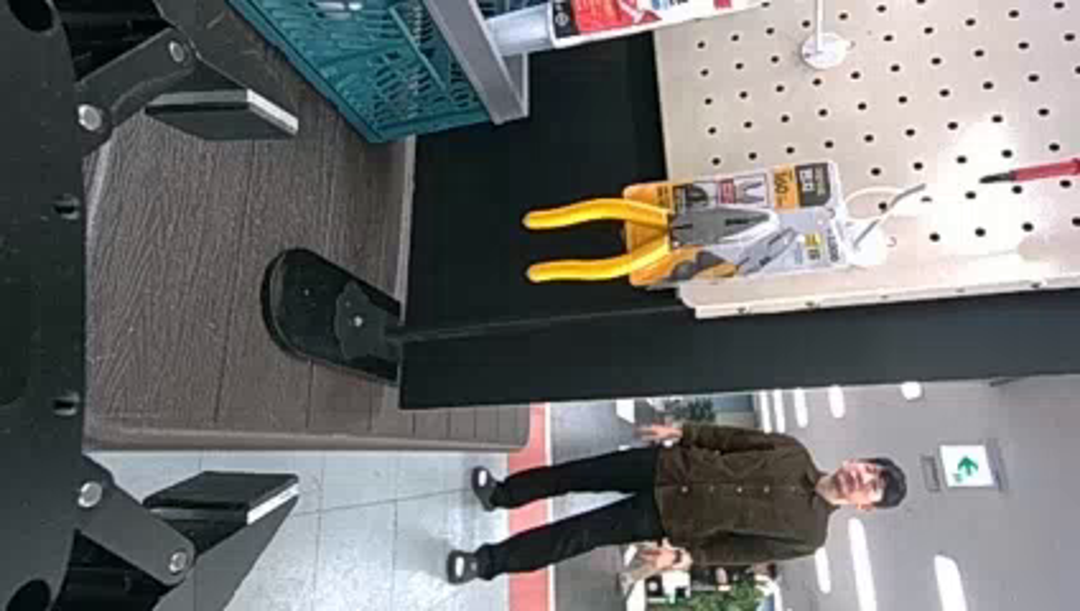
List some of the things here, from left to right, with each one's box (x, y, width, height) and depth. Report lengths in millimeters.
teal plastic basket: [229, 0, 260, 143]; 444 mm
yellow-handled pliers: [525, 199, 147, 84]; 366 mm
white pegboard: [655, 0, 425, 316]; 422 mm
green exit sign: [940, 446, 58, 43]; 3012 mm
red screwdriver: [981, 158, 99, 25]; 323 mm

